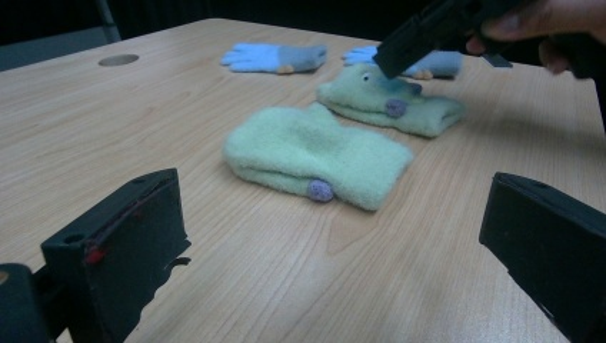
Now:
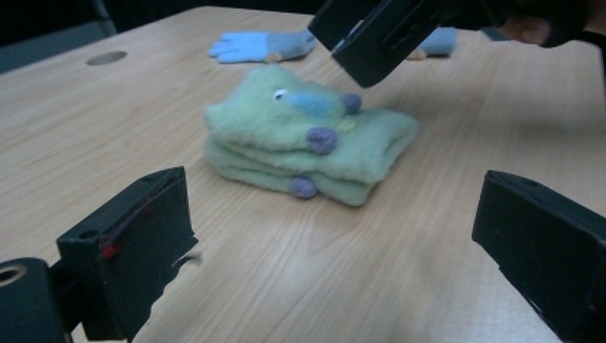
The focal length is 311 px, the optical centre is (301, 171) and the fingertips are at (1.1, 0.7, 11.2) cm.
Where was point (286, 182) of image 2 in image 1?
[304, 185]
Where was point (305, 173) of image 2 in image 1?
[323, 177]
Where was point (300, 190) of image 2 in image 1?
[319, 194]
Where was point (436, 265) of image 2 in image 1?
[452, 270]
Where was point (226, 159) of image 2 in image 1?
[245, 160]
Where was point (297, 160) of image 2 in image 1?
[317, 164]
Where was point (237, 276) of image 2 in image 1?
[256, 273]
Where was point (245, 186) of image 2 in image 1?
[261, 187]
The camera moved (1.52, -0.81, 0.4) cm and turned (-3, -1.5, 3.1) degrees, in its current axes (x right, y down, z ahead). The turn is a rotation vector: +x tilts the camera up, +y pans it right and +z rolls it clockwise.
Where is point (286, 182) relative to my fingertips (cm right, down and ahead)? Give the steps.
Match in image 1: (304, 185)
Lens distortion: small
Without the rotation = (304, 185) rotated by (3, 1.5, -3.1) degrees = (312, 168)
Parallax in x = 312 - 286 = 26 px
Pixels from centre = 312 - 301 = 11 px
Depth = (focal length * move right - pixels from centre * move ahead) / parallax = (311 * 1.52 - 11 * 0.4) / 26 = (472.72 - 4.4) / 26 = 468.32 / 26 = 18.0 cm
Right of the camera = (x - centre x) * depth / focal length = (286 - 301) * 18.0 / 311 = -0.9 cm
Down from the camera = (y - centre y) * depth / focal length = (182 - 171) * 18.0 / 311 = 0.6 cm
Offset = (right, down, depth) - fingertips = (-0.9, 0.6, 18.0) - (1.1, 0.7, 11.2) = (-2.0, -0.1, 6.8) cm
If I closed now, would that point be between the fingertips? no
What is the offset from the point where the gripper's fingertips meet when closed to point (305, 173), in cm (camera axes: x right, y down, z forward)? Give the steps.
Match in image 1: (323, 177)
Lens distortion: small
Without the rotation = (323, 177) rotated by (3, 1.5, -3.1) degrees = (331, 159)
Parallax in x = 331 - 305 = 26 px
Pixels from centre = 331 - 301 = 30 px
Depth = (focal length * move right - pixels from centre * move ahead) / parallax = (311 * 1.52 - 30 * 0.4) / 26 = (472.72 - 12) / 26 = 460.72 / 26 = 17.7 cm
Right of the camera = (x - centre x) * depth / focal length = (305 - 301) * 17.7 / 311 = 0.2 cm
Down from the camera = (y - centre y) * depth / focal length = (173 - 171) * 17.7 / 311 = 0.1 cm
Offset = (right, down, depth) - fingertips = (0.2, 0.1, 17.7) - (1.1, 0.7, 11.2) = (-0.9, -0.6, 6.5) cm
If I closed now, would that point be between the fingertips? no
